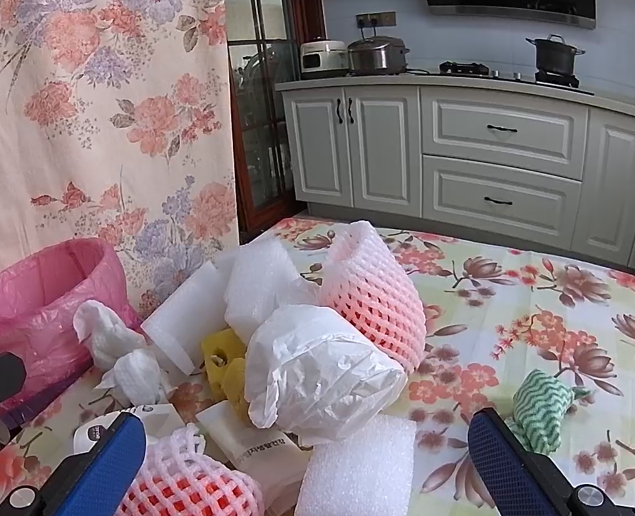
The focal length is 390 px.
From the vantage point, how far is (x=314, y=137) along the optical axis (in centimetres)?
198.3

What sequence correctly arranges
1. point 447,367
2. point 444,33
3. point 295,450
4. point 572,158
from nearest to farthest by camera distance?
point 295,450
point 447,367
point 572,158
point 444,33

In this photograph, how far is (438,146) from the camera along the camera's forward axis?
5.367ft

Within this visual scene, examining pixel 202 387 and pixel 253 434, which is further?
pixel 202 387

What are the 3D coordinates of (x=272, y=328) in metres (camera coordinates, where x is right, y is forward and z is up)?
(-0.023, 0.190, -0.035)

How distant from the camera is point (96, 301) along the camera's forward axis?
1.122 ft

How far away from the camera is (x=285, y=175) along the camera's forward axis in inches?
95.94

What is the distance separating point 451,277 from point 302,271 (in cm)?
17.3

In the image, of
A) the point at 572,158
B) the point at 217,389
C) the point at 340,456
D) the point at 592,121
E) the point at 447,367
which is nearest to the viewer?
the point at 340,456

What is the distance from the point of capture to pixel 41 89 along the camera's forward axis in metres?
0.43

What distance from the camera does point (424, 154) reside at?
169.6 centimetres

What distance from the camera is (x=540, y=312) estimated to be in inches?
13.32

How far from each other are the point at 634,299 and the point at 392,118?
1.53 meters

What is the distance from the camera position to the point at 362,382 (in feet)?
0.57

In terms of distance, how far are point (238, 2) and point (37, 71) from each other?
1.87 meters

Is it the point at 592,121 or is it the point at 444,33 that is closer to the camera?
the point at 592,121

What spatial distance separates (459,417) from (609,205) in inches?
61.22

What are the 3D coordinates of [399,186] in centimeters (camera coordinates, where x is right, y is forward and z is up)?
(40.1, 184.5, 35.6)

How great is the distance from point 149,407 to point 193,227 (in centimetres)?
54.5

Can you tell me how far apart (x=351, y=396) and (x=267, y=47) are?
239.8 cm

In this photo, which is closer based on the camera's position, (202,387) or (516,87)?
(202,387)

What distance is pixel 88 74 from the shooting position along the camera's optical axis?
0.49 meters

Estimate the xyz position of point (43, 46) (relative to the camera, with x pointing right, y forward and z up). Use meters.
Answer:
(-0.397, 0.403, 0.333)
